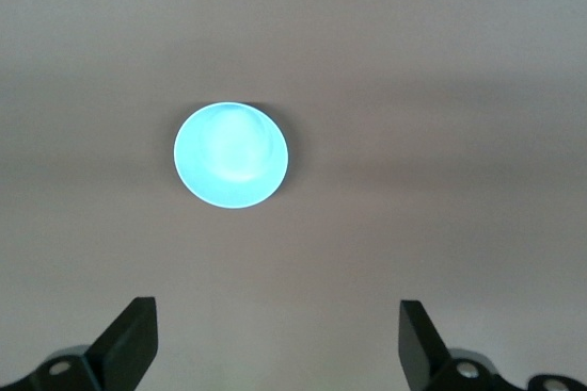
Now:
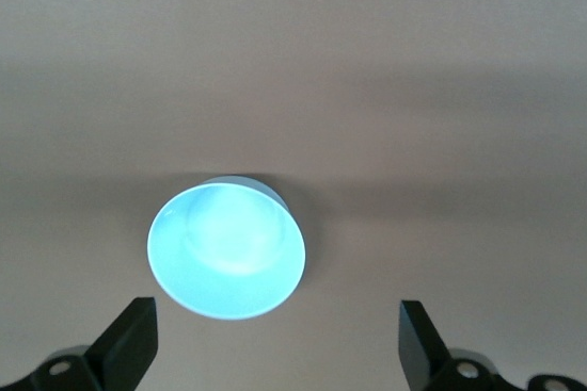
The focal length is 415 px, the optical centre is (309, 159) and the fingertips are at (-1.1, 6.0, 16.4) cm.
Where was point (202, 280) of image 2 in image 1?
[210, 183]
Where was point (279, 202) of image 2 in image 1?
[269, 121]
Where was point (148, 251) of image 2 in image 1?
[174, 156]
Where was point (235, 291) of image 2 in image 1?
[234, 192]
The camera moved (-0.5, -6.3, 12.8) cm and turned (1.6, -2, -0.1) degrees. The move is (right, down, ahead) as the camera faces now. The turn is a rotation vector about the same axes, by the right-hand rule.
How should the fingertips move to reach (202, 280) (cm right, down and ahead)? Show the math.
Same point in image 1: (210, 183)
Lens distortion: small
With the camera's turn undone = (210, 183) rotated by (-1.6, 2, 0.1) degrees = (225, 194)
Disparity in y = 194 − 280 = -86 px
Pixels from centre = 194 − 159 = 35 px
Depth = (focal length × move down − pixels from centre × move ahead) ÷ disparity = (415 × (-6.3) − 35 × 12.8) ÷ (-86) = (-2614.5 − 448) ÷ (-86) = -3062.5 ÷ (-86) = 35.6 cm
Right of the camera = (x − centre x) × depth ÷ focal length = (202 − 309) × 35.6 ÷ 415 = -9.2 cm
Down from the camera = (y − centre y) × depth ÷ focal length = (280 − 159) × 35.6 ÷ 415 = 10.4 cm
From the fingertips = (right, down, depth) − fingertips = (-9.2, 10.4, 35.6) − (-1.1, 6.0, 16.4) = (-8.1, 4.4, 19.2) cm
Is that point where the fingertips would close? no
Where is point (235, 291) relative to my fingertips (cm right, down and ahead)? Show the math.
Same point in image 1: (234, 192)
Lens distortion: small
With the camera's turn undone = (234, 192) rotated by (-1.6, 2, 0.1) degrees = (249, 203)
Disparity in y = 203 − 291 = -88 px
Pixels from centre = 203 − 159 = 44 px
Depth = (focal length × move down − pixels from centre × move ahead) ÷ disparity = (415 × (-6.3) − 44 × 12.8) ÷ (-88) = (-2614.5 − 563.2) ÷ (-88) = -3177.7 ÷ (-88) = 36.1 cm
Right of the camera ≈ -6.4 cm
Down from the camera ≈ 11.6 cm
From the fingertips = (right, down, depth) − fingertips = (-6.4, 11.6, 36.1) − (-1.1, 6.0, 16.4) = (-5.3, 5.6, 19.7) cm
Is that point where the fingertips would close? no
